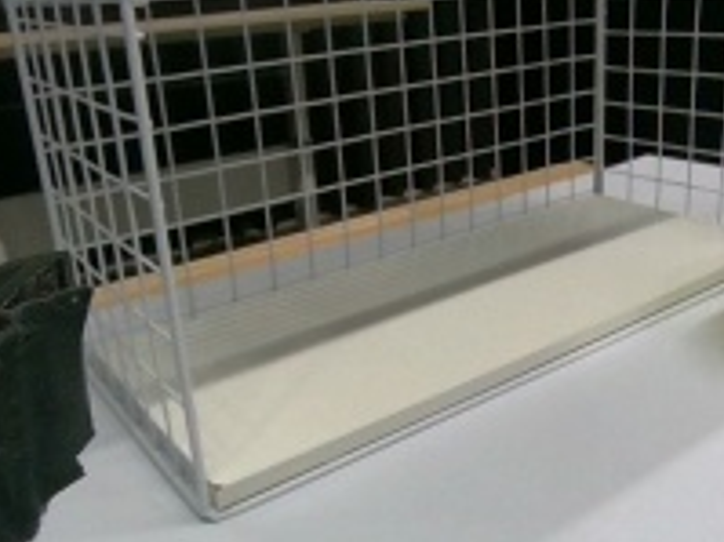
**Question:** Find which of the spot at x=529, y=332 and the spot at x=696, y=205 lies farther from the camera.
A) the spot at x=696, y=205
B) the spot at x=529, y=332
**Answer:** A

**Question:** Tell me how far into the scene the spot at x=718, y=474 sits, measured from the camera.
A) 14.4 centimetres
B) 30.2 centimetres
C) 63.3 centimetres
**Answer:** B

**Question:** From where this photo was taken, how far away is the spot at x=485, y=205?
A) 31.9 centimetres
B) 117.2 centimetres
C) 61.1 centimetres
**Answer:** C

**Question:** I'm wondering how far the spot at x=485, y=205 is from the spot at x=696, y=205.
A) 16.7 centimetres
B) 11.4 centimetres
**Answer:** A

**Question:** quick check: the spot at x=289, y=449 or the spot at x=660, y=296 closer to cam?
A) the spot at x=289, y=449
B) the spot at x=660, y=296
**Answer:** A

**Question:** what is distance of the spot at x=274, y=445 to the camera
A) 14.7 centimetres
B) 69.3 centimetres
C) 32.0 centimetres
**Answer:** C

